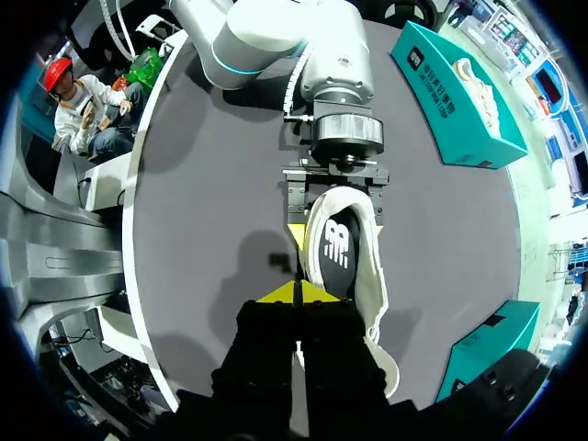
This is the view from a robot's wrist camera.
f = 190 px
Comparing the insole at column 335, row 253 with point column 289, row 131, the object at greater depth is point column 289, row 131.
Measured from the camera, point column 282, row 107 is 318 mm away.
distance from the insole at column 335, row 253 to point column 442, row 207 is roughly 247 mm
